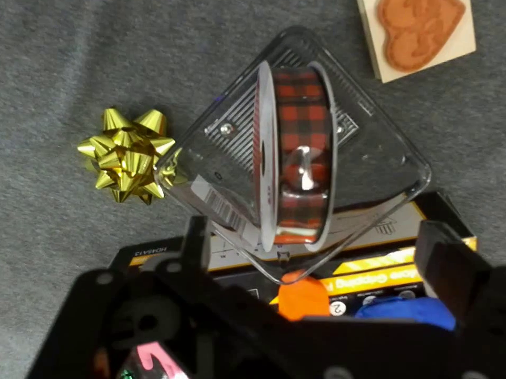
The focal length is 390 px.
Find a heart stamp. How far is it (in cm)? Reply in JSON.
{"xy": [419, 32], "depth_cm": 20.4}
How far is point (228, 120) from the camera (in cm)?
24.8
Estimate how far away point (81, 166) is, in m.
0.275
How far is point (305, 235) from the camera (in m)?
0.175
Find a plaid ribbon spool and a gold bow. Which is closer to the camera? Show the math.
Plaid ribbon spool: pixel (304, 116), depth ≈ 15.6 cm
Gold bow: pixel (126, 155), depth ≈ 24.2 cm
Compare the depths: 15.6 < 24.2
Closer: plaid ribbon spool
